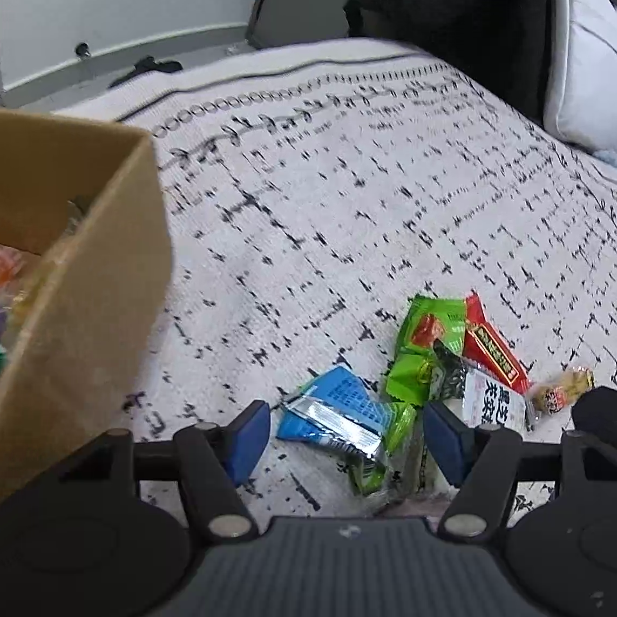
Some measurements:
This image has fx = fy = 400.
Question: Before I do anything, I need to know how wide the blue packet at [332, 411] is.
A. 4.5 cm B. 13.9 cm C. 9.5 cm D. 6.5 cm
Answer: A

Question: When you look at this photo, can you tell me which of the two, the cardboard box at [113, 292] or the pillow, is positioned farther away from the camera that took it?
A. the pillow B. the cardboard box
Answer: A

Question: Need depth of the blue packet at [332, 411] from the camera.
A. 33.4 cm B. 16.9 cm
Answer: B

